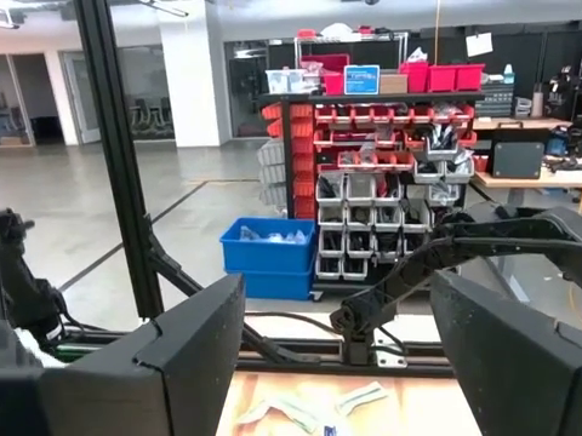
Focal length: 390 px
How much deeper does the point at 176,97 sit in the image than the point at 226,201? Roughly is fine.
1.5 m
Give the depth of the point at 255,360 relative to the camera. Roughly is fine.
0.7 m
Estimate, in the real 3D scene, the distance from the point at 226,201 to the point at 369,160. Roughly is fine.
2.3 m
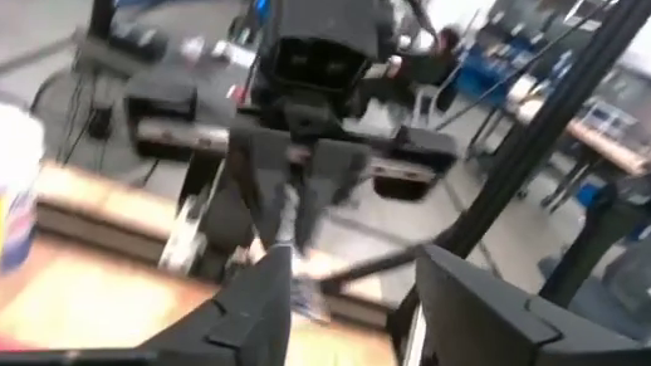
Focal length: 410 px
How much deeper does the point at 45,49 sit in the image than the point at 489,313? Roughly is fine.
2.8 m
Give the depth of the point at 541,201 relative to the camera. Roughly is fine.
4.5 m
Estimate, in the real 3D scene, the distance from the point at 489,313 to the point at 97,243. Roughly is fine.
0.7 m
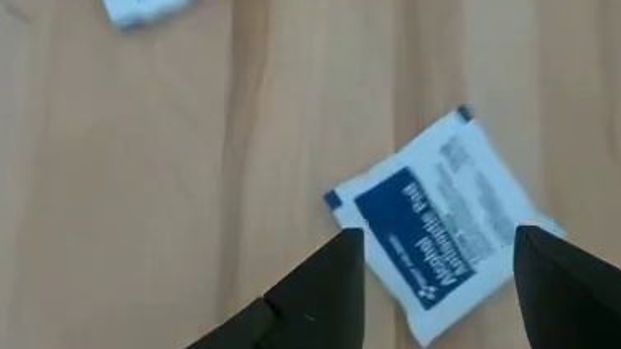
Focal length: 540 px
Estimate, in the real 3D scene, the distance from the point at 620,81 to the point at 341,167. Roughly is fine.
0.1 m
